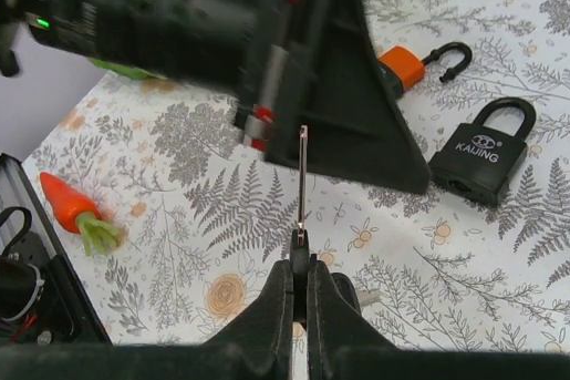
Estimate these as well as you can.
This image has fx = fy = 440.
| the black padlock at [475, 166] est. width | 52 millimeters |
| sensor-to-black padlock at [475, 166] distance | 305 millimeters |
